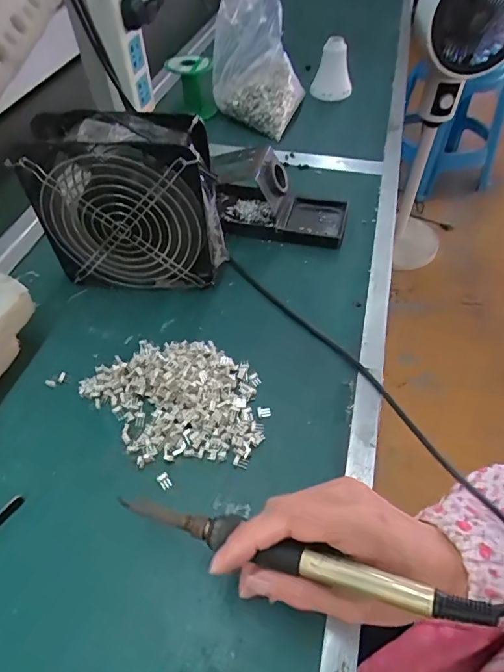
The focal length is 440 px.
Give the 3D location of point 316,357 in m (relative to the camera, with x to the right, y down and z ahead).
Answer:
(0.056, 0.019, 0.382)

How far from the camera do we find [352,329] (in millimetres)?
399

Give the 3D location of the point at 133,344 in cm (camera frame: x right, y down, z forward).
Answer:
(-10.7, 0.7, 39.5)

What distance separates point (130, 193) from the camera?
13.96 inches

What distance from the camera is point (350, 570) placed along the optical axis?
0.717ft

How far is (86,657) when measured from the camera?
255 mm

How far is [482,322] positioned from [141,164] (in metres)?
1.387

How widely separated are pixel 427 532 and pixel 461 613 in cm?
6.7

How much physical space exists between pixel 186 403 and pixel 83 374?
0.098 meters

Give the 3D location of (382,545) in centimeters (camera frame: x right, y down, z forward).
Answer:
(6.8, 10.9, 22.8)

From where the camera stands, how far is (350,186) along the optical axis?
528 mm

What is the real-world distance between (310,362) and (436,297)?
1226 millimetres

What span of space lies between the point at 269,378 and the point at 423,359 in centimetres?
108.4

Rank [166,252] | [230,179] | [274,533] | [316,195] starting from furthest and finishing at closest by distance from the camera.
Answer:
[316,195]
[230,179]
[166,252]
[274,533]

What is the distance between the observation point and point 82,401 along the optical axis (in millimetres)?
359

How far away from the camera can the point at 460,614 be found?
7.82 inches

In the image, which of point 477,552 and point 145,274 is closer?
point 477,552

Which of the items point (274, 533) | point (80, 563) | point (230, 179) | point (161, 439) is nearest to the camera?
point (274, 533)

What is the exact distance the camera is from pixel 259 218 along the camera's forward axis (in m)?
0.493

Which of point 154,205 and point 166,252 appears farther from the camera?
point 166,252

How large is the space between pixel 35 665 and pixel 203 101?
0.663 m

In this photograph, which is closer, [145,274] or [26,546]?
[26,546]

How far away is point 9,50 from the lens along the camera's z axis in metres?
0.636
